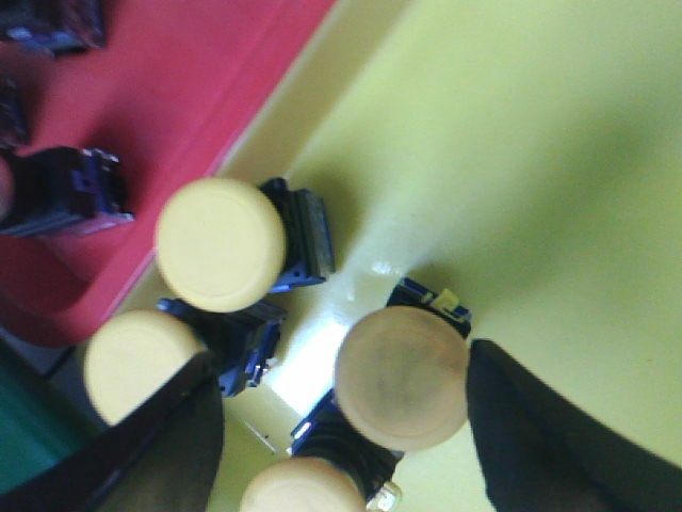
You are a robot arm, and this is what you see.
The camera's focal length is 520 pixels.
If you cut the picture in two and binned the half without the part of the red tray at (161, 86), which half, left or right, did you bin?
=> Right
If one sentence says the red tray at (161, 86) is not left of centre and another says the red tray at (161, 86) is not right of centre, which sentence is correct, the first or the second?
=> The second
